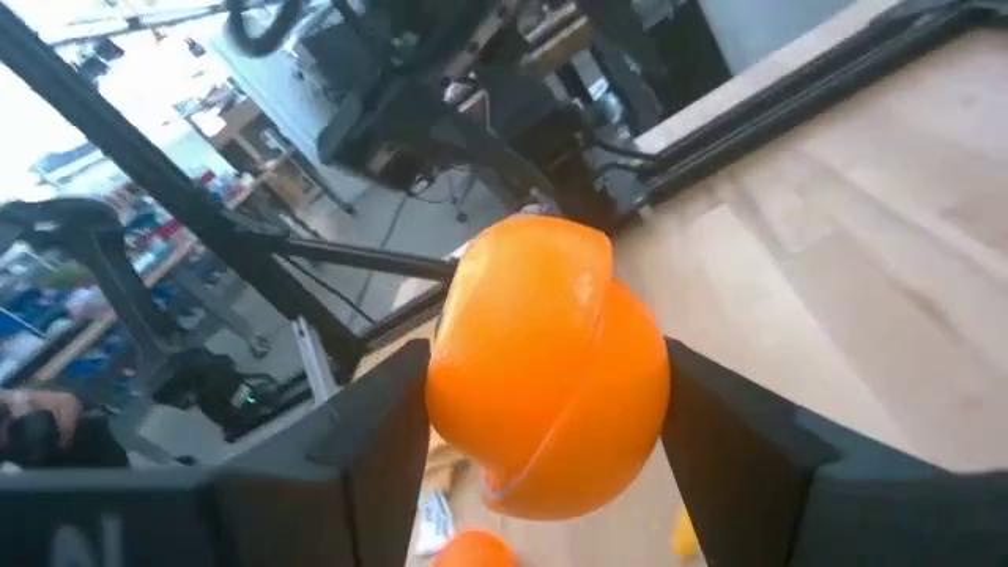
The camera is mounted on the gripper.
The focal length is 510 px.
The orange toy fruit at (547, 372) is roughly 4.3 cm across.
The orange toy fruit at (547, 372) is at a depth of 8.5 cm.
